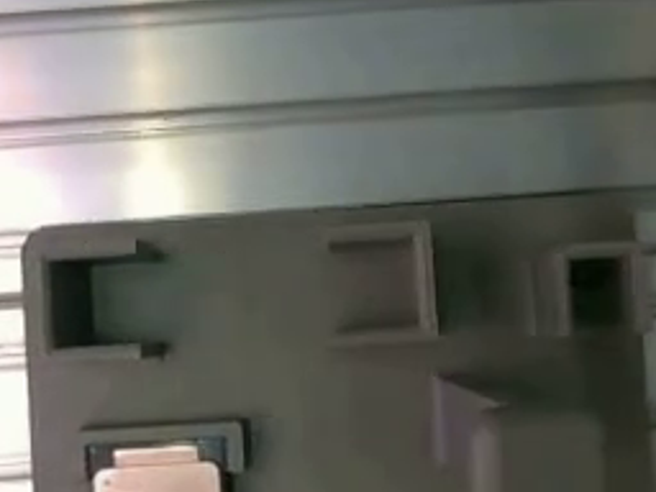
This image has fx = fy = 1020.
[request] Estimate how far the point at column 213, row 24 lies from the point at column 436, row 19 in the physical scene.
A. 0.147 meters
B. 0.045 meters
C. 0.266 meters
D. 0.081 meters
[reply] D
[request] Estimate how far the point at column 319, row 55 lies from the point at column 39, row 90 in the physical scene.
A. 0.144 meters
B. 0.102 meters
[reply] B
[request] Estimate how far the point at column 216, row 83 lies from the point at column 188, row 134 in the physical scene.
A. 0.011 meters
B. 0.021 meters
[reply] B
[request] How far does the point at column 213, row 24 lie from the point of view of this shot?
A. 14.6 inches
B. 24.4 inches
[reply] A
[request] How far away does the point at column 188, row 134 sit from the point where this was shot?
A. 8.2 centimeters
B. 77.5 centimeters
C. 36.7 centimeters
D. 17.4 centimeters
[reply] C
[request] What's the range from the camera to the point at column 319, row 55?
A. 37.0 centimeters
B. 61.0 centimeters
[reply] A
